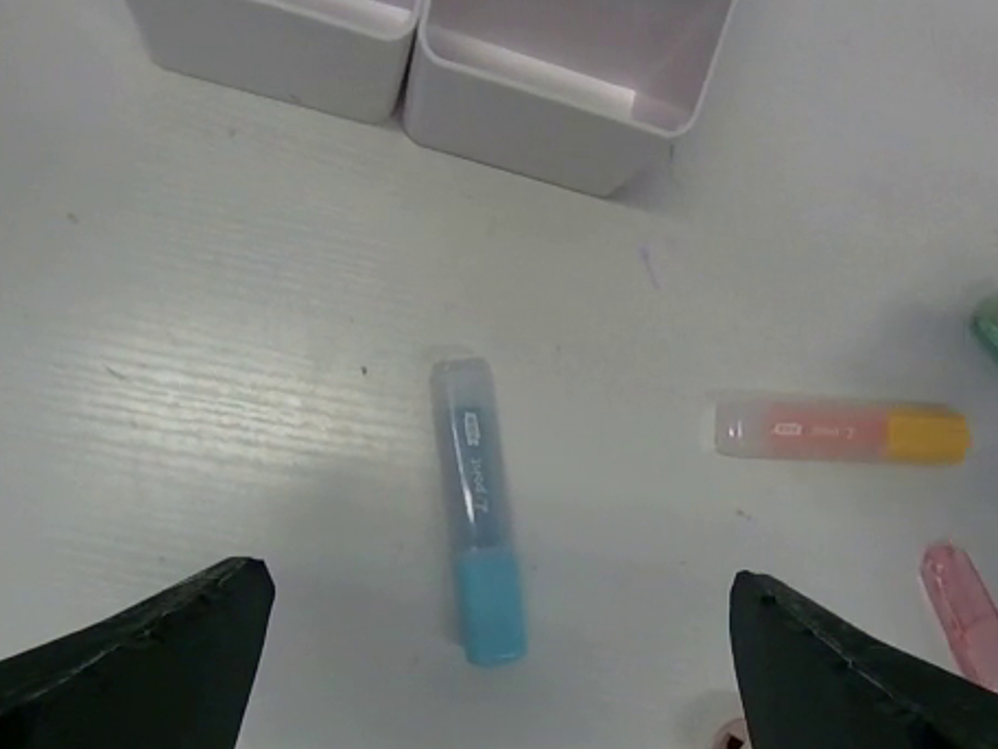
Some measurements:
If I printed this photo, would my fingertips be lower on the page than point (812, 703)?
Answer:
No.
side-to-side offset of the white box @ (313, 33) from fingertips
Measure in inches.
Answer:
Left by 2.5 in.
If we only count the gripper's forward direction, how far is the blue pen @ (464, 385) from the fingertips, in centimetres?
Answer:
15.7 cm.
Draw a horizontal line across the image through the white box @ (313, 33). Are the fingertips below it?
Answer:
Yes.
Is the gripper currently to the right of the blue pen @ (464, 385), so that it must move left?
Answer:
Yes.
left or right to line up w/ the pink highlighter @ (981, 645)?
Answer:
Right.
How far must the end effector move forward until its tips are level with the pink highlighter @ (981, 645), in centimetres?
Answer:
11.0 cm.
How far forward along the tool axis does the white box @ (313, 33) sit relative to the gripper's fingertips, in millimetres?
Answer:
197 mm.
